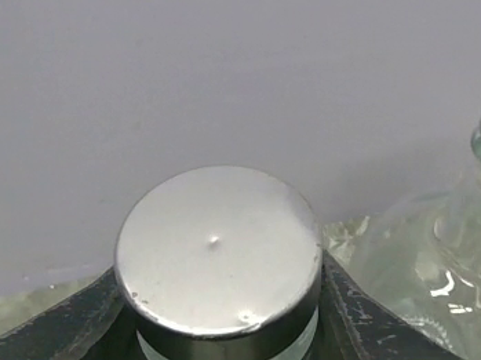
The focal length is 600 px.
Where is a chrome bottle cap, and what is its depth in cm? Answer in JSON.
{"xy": [218, 251], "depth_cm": 8.8}
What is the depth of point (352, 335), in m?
0.088
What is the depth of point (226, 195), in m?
0.095
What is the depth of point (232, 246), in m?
0.089
